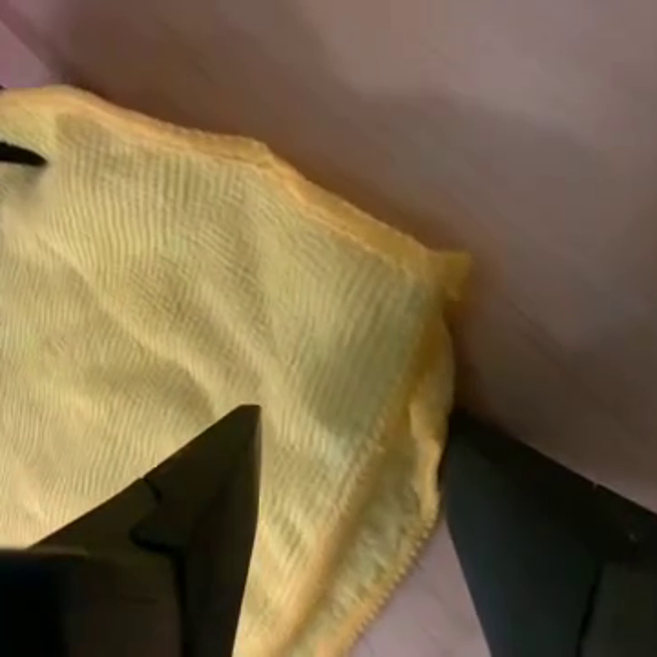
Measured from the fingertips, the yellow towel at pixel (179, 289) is 50mm away.
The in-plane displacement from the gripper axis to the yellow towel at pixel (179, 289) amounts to 37mm left and 22mm up.
